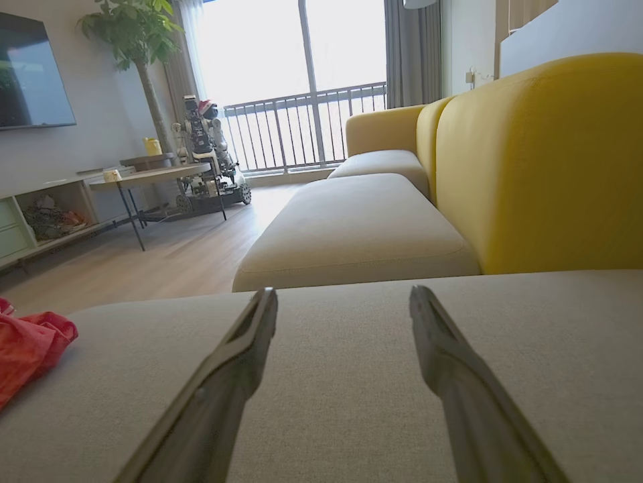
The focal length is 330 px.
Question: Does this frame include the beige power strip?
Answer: no

